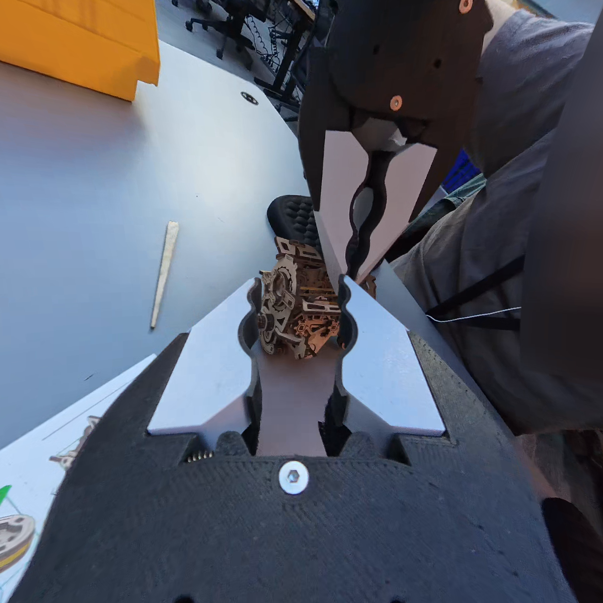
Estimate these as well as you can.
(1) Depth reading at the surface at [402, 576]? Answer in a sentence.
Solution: The distance from the camera to the surface at [402, 576] comes out to 0.039 m.
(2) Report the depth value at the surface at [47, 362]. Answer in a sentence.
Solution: In this image, the depth of the surface at [47, 362] is roughly 0.133 m.
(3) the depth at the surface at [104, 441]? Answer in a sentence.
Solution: The surface at [104, 441] is at a depth of 0.060 m.
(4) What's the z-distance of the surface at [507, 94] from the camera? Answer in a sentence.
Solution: From the viewpoint of this photo, the surface at [507, 94] is 0.287 m away.
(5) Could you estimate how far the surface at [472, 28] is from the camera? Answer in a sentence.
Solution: The picture puts the surface at [472, 28] at a depth of 0.113 m.
